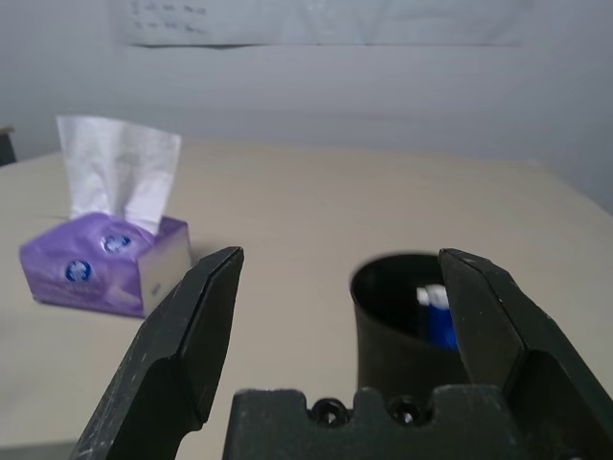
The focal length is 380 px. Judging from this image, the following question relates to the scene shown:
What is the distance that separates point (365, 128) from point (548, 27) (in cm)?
62.9

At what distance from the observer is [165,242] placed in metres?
0.367

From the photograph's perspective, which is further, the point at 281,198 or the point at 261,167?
the point at 261,167

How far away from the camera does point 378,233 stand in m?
0.536

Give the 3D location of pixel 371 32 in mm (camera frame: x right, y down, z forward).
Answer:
(229, -649, 1253)

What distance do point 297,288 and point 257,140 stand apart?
1171 mm

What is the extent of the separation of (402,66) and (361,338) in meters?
1.284

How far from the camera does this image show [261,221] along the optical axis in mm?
562

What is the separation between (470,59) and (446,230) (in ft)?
3.083

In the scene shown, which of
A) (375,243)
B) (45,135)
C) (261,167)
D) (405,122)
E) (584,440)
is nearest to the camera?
(584,440)

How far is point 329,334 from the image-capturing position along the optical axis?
0.332 meters

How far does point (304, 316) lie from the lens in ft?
1.164

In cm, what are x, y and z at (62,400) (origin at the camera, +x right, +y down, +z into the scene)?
(-16.7, 12.1, 26.0)

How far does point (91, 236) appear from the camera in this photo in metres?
0.337

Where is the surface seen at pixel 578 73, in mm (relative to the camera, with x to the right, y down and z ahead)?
(881, -491, 1200)

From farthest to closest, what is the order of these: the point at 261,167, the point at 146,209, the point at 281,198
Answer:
the point at 261,167, the point at 281,198, the point at 146,209

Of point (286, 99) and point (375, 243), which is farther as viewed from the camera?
point (286, 99)

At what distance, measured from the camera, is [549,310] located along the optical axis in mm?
373

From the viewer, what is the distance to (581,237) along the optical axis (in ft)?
1.781

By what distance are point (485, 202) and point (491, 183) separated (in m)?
0.143

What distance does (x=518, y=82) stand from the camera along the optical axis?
1.239 meters

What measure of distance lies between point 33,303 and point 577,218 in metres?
0.759

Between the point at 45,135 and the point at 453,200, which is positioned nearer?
the point at 453,200
